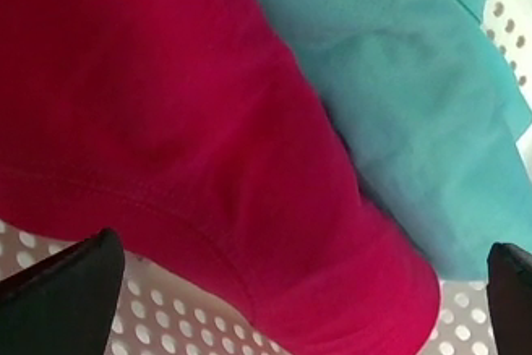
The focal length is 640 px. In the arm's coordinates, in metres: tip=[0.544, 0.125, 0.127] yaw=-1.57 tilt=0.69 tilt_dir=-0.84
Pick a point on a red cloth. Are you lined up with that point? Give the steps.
Red cloth: at (33, 15)
Where the gripper would land if lowered straight down: (236, 188)
Gap right in the image ≈ -0.045 m
Gap up in the image ≈ 0.054 m
Image right, in the arm's axes = (cos(yaw), sin(yaw)) = (cos(-1.57), sin(-1.57)) = (0.001, -1.000)
Image up, in the arm's axes = (-sin(yaw), cos(yaw)) = (1.000, 0.001)
Move = gap right × image right + gap up × image up = -0.045 × (0.001, -1.000) + 0.054 × (1.000, 0.001) = (0.054, 0.045) m
Goal = tip + move = (0.544, 0.125) + (0.054, 0.045) = (0.598, 0.170) m
Distance to move = √(0.054² + 0.045²) = 0.070 m
Lined up (within 0.02 m)? 0.070 ≥ 0.02, so no
